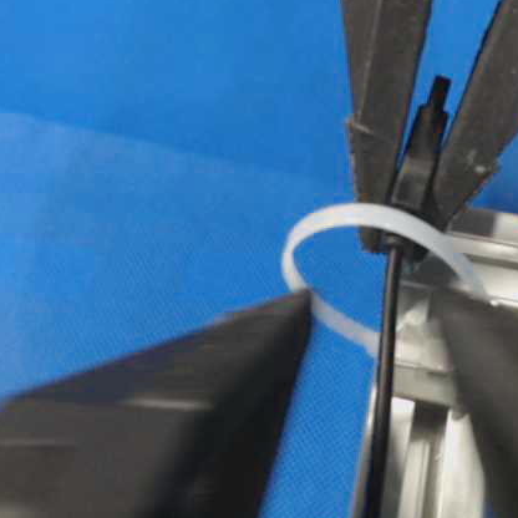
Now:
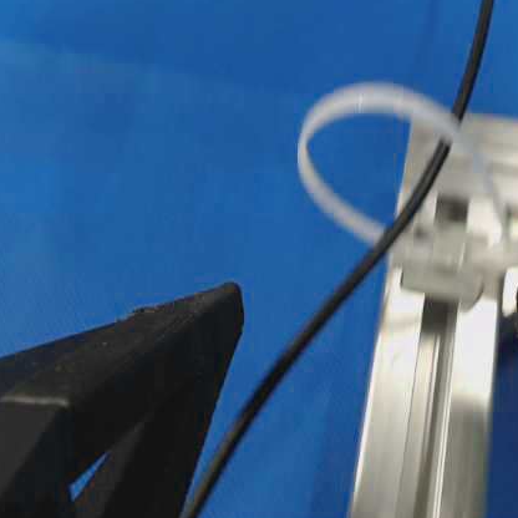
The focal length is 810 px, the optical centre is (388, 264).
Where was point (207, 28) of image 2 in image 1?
[199, 96]
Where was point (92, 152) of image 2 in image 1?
[76, 228]
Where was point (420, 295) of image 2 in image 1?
[410, 401]
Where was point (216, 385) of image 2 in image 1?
on the gripper
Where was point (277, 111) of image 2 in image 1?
[268, 187]
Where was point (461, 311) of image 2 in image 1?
[451, 419]
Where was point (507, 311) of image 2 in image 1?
hidden
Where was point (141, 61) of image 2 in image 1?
[130, 131]
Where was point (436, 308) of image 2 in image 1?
[425, 414]
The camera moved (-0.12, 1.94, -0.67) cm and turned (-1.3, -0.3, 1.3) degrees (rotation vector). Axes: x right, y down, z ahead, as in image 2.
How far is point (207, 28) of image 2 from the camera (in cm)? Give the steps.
Same point in image 1: (199, 96)
Lens distortion: small
With the camera's turn undone = (199, 96) rotated by (1.3, 0.3, -1.3) degrees = (199, 81)
Disparity in y = 81 - 28 = 53 px
Pixels from centre = 81 - 264 = -183 px
Depth = (focal length * move down - pixels from centre * move ahead) / disparity = (810 * 1.94 - (-183) * (-0.67)) / 53 = (1571.4 - 122.61) / 53 = 1448.79 / 53 = 27.3 cm
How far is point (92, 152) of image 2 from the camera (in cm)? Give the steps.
Same point in image 1: (76, 228)
Lens distortion: small
With the camera's turn undone = (76, 228) rotated by (1.3, 0.3, -1.3) degrees = (80, 217)
Disparity in y = 217 - 152 = 65 px
Pixels from centre = 217 - 264 = -47 px
Depth = (focal length * move down - pixels from centre * move ahead) / disparity = (810 * 1.94 - (-47) * (-0.67)) / 65 = (1571.4 - 31.49) / 65 = 1539.91 / 65 = 23.7 cm
